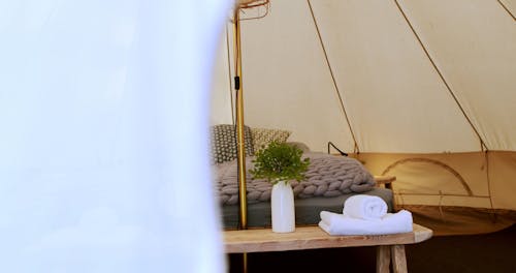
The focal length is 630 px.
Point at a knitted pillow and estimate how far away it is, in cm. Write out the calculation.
Location: (228, 143)
Edge pixels: (212, 147), (252, 137)
Size in the image = √((252 - 212)² + (147 - 137)²) = 41 px
True size ≈ 29.9 cm
Distance = focal length × true size / size in the image = 630 × 29.9 / 41 = 459.4 cm
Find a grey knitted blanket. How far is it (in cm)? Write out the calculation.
Location: (315, 183)
Edge pixels: (216, 185), (371, 175)
Size in the image = √((371 - 216)² + (185 - 175)²) = 155 px
True size ≈ 84.0 cm
Distance = focal length × true size / size in the image = 630 × 84.0 / 155 = 341.4 cm
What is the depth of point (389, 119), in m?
5.301
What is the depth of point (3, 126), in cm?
229.8
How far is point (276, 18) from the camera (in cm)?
498.2
